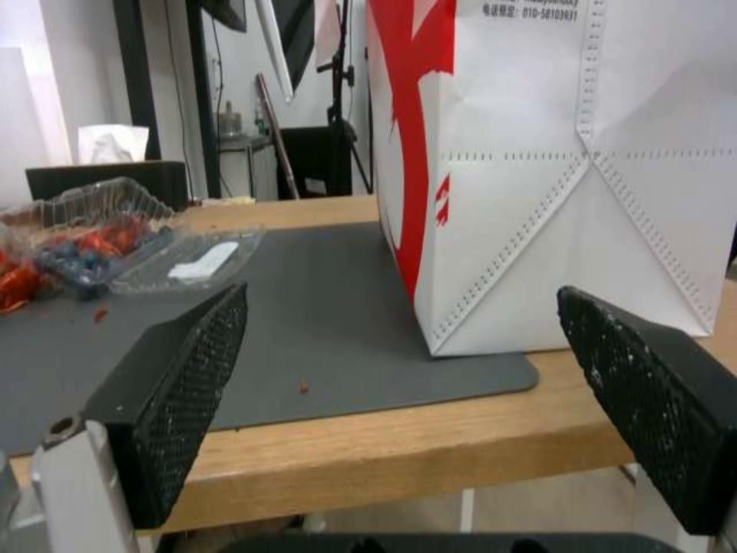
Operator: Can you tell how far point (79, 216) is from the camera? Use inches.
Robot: 16.7 inches
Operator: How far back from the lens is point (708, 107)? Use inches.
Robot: 8.3 inches
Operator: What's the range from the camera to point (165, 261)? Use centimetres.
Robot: 43.8 centimetres
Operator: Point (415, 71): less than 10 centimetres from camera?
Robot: no
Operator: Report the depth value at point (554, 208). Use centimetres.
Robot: 21.9 centimetres
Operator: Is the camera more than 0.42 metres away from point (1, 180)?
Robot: yes
